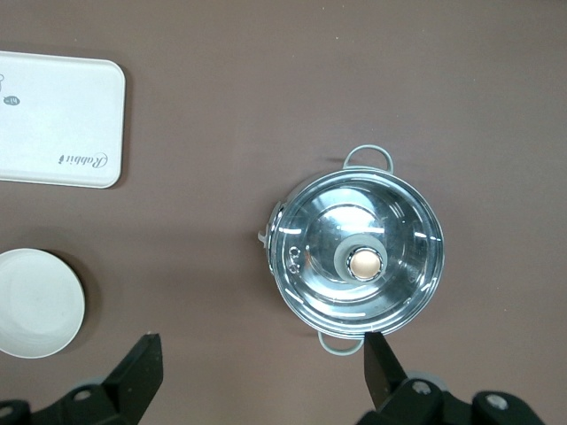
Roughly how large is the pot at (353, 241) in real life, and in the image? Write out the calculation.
True span ~ 24.0 cm
Opposite edges: (284, 300), (428, 204)
Span in pixels = sqrt((428 - 284)**2 + (300 - 204)**2) = 173 px
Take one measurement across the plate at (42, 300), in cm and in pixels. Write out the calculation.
True span ~ 19.2 cm
Opposite edges: (42, 251), (42, 357)
Span in pixels = 357 - 251 = 106 px
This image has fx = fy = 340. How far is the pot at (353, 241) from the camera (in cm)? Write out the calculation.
Distance = focal length * true span / span in pixels = 340 * 24.0 / 173 = 47.2 cm
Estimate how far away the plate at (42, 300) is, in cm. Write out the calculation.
Distance = focal length * true span / span in pixels = 340 * 19.2 / 106 = 61.6 cm
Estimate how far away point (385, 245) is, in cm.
57.5
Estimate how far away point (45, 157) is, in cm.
60.0
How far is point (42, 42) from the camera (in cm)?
59.0
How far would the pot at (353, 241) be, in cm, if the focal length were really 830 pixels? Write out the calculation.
Distance = focal length * true span / span in pixels = 830 * 24.0 / 173 = 115.1 cm
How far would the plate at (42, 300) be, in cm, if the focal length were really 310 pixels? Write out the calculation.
Distance = focal length * true span / span in pixels = 310 * 19.2 / 106 = 56.2 cm
